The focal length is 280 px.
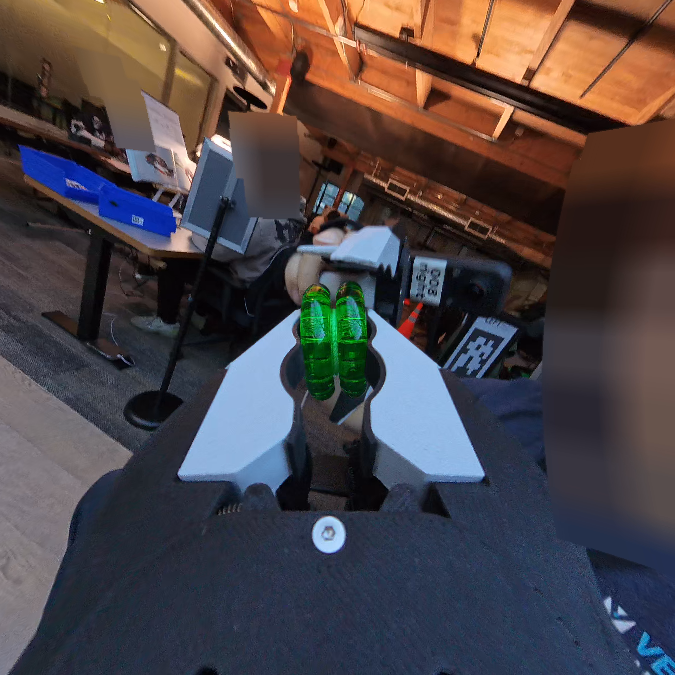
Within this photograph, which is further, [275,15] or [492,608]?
[275,15]

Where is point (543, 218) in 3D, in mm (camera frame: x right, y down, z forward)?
(3192, -1851, 4392)

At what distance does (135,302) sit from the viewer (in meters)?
2.018

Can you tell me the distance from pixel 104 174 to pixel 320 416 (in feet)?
10.245

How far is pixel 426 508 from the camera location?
0.066 m

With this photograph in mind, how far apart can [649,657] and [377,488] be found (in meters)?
0.394

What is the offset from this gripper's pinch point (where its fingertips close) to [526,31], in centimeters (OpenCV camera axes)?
(185.5, -299.4, 263.1)

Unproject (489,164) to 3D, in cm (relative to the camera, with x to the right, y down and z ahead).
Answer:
(238.6, -271.6, 443.3)

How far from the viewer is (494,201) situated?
4.523 metres

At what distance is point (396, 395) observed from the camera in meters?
0.084

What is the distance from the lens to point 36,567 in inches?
28.67

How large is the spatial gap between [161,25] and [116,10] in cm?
61.8

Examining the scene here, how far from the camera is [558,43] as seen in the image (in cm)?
273.0

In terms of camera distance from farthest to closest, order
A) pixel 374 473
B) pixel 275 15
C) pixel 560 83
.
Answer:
1. pixel 275 15
2. pixel 560 83
3. pixel 374 473

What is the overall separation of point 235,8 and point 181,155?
550.4 cm

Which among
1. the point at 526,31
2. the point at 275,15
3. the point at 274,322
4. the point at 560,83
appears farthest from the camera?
the point at 275,15

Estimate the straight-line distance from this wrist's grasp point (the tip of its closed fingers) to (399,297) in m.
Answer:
0.090

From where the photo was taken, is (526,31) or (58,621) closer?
(58,621)

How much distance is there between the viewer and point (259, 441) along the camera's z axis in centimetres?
7.1

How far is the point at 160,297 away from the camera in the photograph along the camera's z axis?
1.664m

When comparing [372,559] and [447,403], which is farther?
[447,403]

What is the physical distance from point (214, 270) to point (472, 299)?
56.19 inches

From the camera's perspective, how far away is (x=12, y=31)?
3.064 metres

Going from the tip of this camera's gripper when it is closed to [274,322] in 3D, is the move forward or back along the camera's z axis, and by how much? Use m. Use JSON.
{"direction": "forward", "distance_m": 1.566}

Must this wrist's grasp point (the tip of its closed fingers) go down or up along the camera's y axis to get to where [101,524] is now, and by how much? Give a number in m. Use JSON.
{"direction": "down", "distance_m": 0.051}

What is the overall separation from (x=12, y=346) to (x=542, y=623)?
1.921 metres

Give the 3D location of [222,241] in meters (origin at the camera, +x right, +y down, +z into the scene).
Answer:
(-0.439, -0.368, 1.083)
